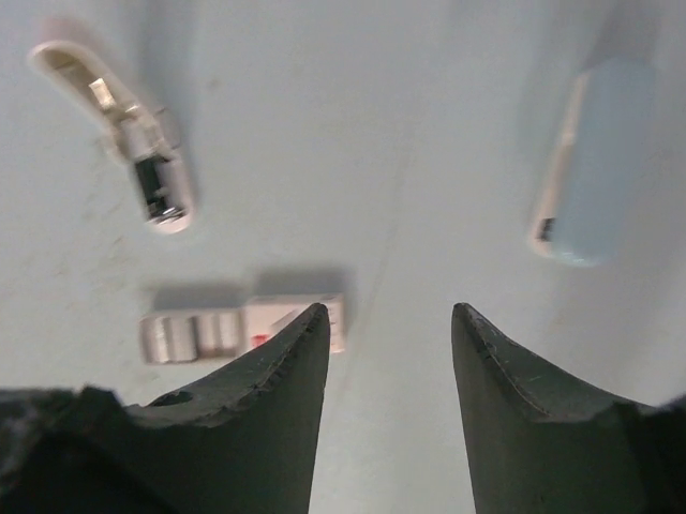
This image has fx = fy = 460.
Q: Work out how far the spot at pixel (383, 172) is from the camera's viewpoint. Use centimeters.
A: Looks like 26.0 centimeters.
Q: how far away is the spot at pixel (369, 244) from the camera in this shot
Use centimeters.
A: The spot at pixel (369, 244) sits about 26.9 centimeters away.
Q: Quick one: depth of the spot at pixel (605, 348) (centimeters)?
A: Looks like 27.1 centimeters.
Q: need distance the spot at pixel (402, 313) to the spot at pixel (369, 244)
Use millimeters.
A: I'd say 46 millimeters.
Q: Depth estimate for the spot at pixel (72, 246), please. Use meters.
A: Maybe 0.282 meters.
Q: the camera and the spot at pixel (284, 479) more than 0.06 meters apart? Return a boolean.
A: true
